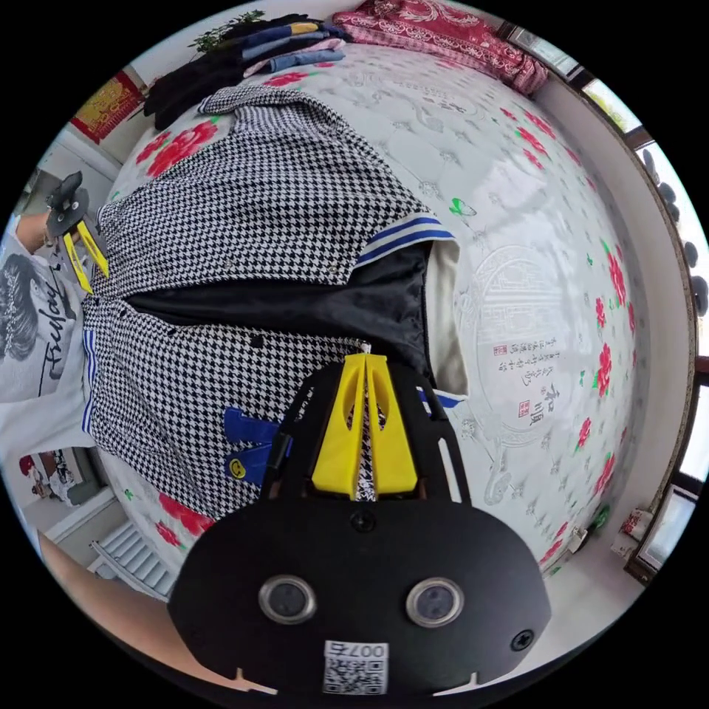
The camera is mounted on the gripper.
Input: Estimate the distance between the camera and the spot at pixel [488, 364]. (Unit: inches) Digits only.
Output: 10.4
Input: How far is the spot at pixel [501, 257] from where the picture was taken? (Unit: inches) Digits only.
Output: 10.2
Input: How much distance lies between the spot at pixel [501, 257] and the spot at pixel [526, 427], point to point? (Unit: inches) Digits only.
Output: 11.3
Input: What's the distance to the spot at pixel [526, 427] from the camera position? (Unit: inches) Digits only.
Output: 11.1
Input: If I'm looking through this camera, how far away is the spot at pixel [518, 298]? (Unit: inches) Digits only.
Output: 10.4
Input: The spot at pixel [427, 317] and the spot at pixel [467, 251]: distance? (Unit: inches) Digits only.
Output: 5.1
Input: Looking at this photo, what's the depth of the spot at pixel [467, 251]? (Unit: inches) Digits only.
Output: 9.9
